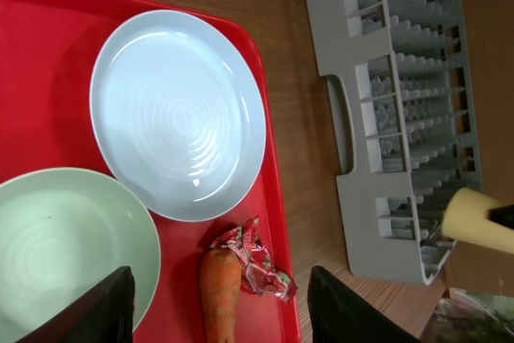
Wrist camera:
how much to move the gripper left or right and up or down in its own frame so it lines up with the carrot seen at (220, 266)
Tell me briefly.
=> You'd move 0.3 cm to the left and 11.9 cm down.
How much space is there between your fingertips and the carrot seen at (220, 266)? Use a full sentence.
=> The distance from the fingertips to the carrot seen at (220, 266) is 18.0 cm.
